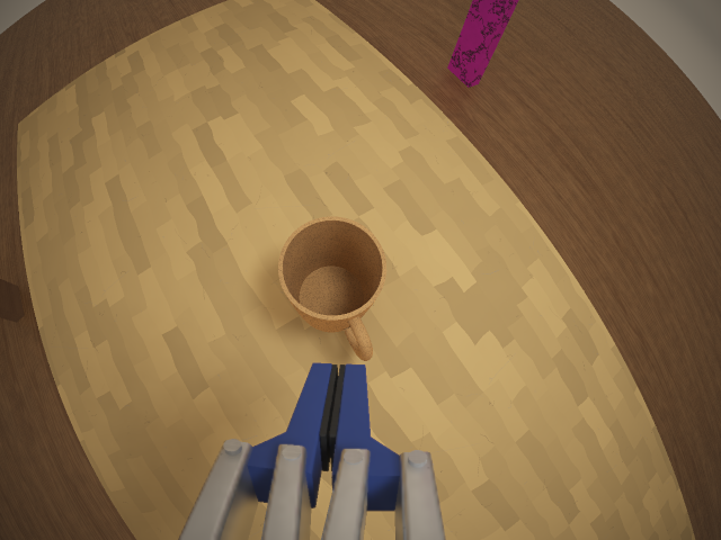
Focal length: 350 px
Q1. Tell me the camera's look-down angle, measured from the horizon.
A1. 72 degrees

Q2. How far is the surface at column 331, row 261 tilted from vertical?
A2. 5 degrees

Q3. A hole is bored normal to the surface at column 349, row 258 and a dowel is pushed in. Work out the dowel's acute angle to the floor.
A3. 3 degrees

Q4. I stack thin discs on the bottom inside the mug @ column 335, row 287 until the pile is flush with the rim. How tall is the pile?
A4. 4 in

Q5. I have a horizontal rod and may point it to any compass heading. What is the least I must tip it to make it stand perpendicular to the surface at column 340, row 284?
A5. 90 degrees

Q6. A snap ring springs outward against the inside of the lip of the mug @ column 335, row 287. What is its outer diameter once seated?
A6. 3 in

